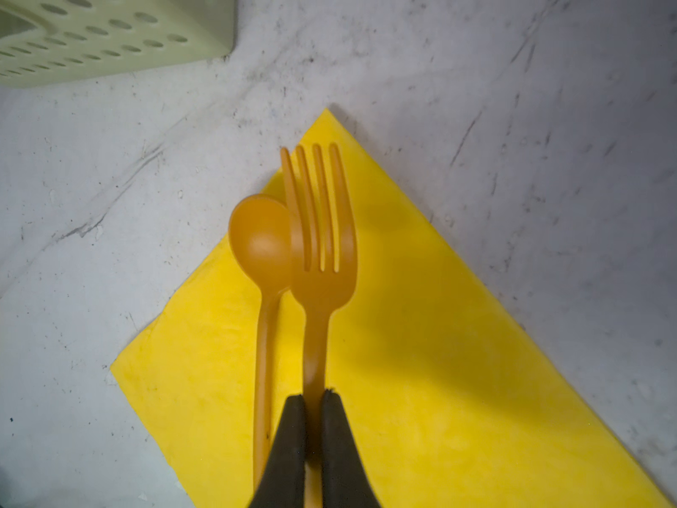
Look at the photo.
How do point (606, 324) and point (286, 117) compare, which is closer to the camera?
Point (606, 324).
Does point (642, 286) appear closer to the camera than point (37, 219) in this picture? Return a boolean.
True
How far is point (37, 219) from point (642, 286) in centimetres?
Around 34.0 centimetres.
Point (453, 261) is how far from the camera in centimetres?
Around 11.6 centimetres.
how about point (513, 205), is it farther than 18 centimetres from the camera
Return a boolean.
False
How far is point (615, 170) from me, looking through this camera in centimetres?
Around 10.2 centimetres.
